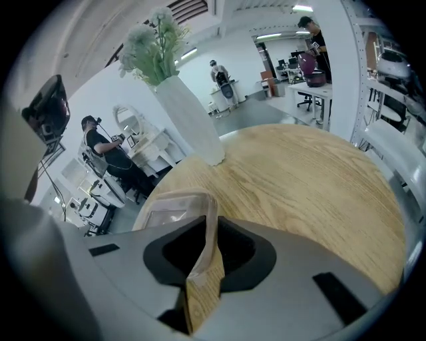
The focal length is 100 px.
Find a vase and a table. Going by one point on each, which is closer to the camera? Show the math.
Vase: pixel (189, 120), depth ~ 17.6 cm
Table: pixel (300, 179), depth ~ 12.9 cm
Compare the depths: 12.9 < 17.6
Closer to the camera: table
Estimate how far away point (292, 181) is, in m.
0.135
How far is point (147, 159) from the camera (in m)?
1.315
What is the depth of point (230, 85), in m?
2.280
